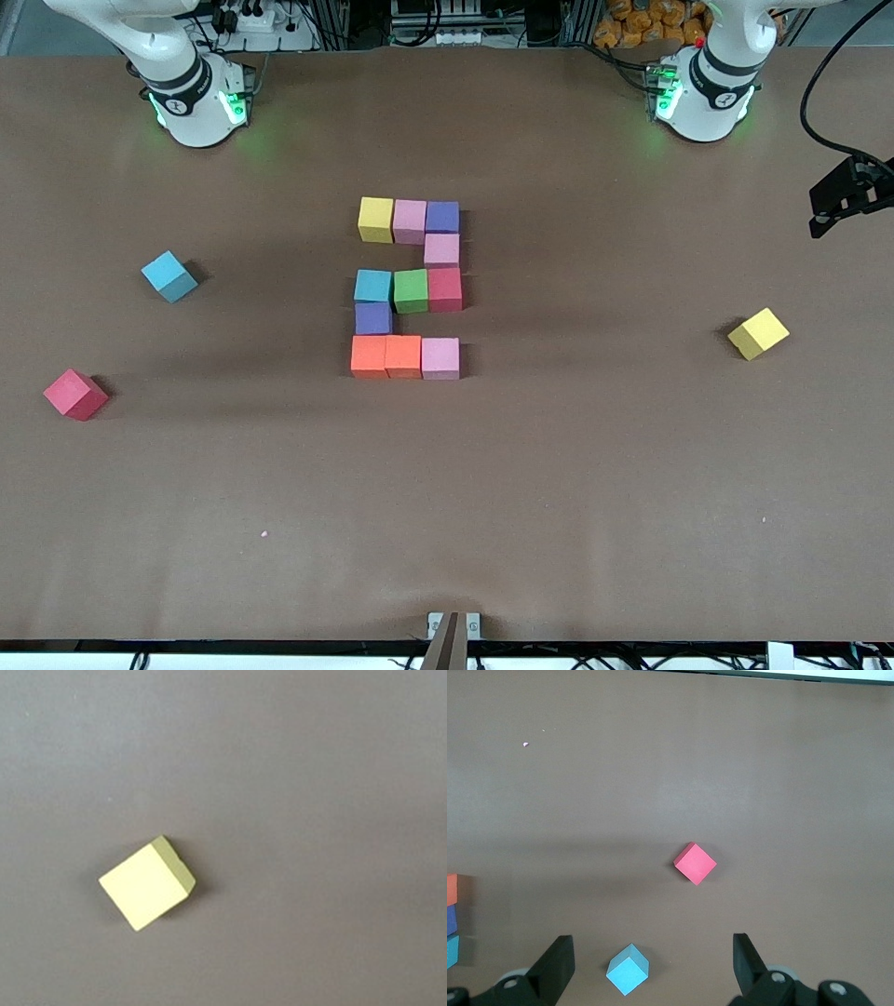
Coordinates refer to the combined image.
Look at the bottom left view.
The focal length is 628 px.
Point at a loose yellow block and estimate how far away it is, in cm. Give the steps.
Position in the image: (147, 882)
Edge pixels: (117, 906), (181, 860)
Size in pixels = √((181 - 117)² + (906 - 860)²) = 79 px
Real size ≈ 7.3 cm
Depth = focal length · real size / size in pixels = 628 · 7.3 / 79 = 58.0 cm
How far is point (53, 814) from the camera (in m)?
0.623
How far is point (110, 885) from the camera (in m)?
0.567
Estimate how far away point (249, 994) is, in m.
0.645
